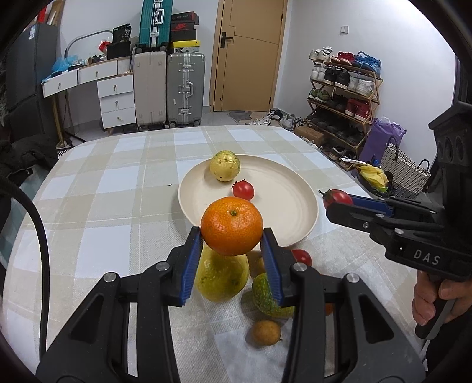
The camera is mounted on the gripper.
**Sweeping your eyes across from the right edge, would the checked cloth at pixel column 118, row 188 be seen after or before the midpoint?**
after

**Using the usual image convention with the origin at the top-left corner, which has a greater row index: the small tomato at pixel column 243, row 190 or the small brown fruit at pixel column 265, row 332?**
the small brown fruit

